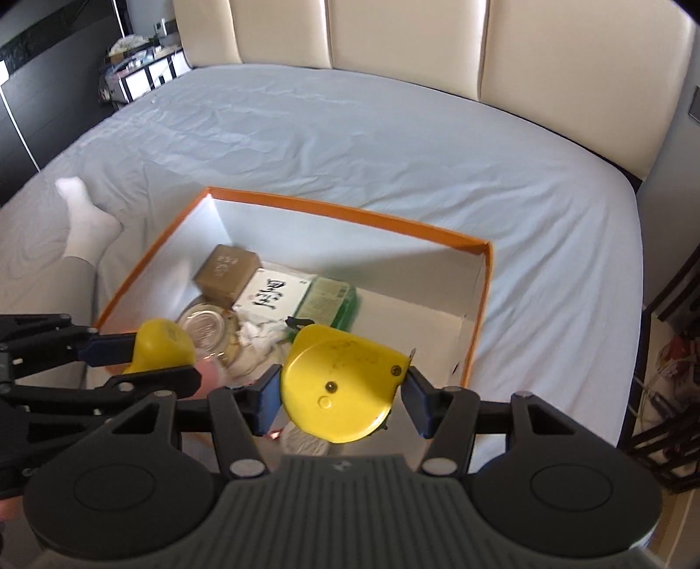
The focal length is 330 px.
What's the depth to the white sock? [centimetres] I'd say 43.7 centimetres.
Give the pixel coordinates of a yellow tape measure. [341, 385]
